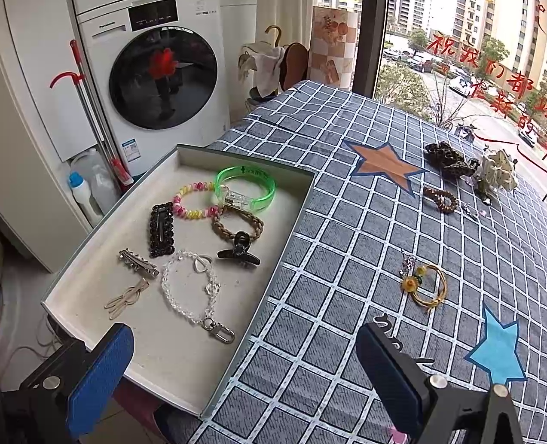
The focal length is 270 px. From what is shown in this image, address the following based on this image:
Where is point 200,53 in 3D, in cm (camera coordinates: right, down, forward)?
(-29.6, -75.8, 96.9)

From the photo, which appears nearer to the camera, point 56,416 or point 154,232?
point 56,416

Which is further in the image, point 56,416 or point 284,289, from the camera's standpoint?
point 284,289

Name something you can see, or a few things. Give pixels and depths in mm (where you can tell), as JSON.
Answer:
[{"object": "shallow grey tray", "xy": [88, 275], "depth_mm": 248}, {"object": "dark scrunchie", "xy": [451, 159], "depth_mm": 400}, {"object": "green bangle", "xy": [247, 190]}, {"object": "window", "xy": [487, 44]}, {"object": "brown bead bracelet", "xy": [441, 200]}, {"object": "clear bead chain", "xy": [189, 290]}]

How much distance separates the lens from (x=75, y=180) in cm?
86.5

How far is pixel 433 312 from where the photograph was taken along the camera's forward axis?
0.242 m

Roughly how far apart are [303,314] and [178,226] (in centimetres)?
17.5

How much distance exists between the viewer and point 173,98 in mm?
1043

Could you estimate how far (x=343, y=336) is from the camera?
0.739ft

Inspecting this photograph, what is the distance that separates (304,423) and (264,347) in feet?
0.261

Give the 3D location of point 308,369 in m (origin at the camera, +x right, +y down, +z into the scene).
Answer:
(0.034, 0.127, 0.204)

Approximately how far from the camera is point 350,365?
0.676ft

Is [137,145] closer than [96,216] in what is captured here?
No

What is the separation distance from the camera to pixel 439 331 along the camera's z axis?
8.93 inches

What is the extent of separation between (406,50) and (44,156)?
533.8 centimetres

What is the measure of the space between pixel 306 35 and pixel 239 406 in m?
1.399

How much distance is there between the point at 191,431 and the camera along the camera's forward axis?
0.159 metres

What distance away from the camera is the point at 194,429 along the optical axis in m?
0.161
